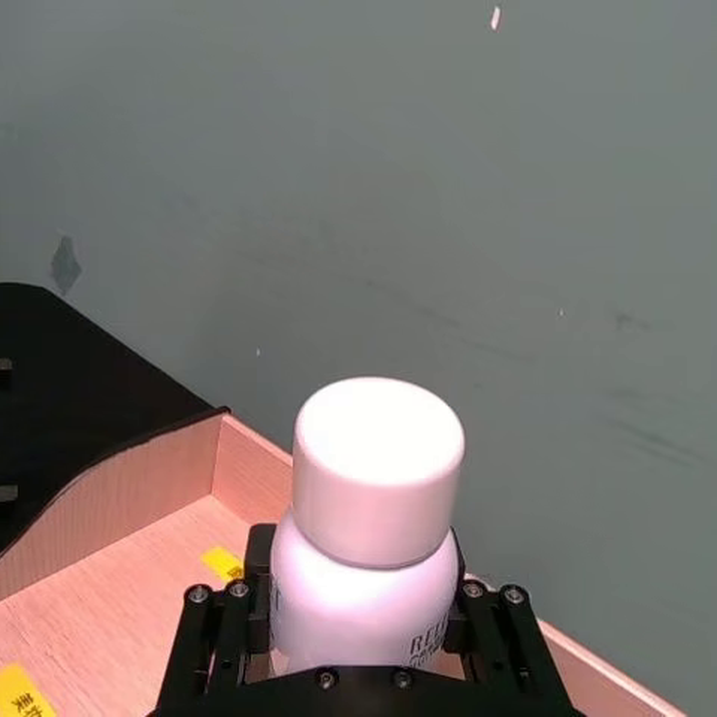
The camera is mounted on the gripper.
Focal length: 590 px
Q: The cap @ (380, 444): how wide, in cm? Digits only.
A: 3.2
